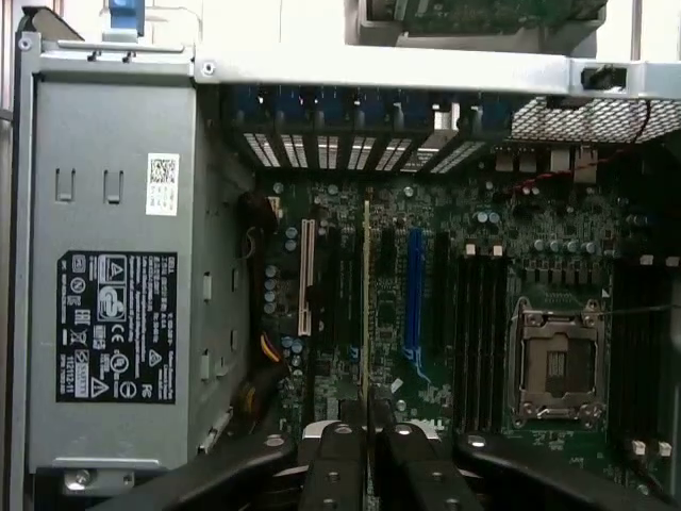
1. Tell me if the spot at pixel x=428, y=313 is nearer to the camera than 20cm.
no
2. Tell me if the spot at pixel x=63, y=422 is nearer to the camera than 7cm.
no
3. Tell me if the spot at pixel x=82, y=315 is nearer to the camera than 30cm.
yes
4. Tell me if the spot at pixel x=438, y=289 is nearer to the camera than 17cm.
no
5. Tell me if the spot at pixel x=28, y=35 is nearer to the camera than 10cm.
no
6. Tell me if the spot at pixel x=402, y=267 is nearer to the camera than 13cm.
no
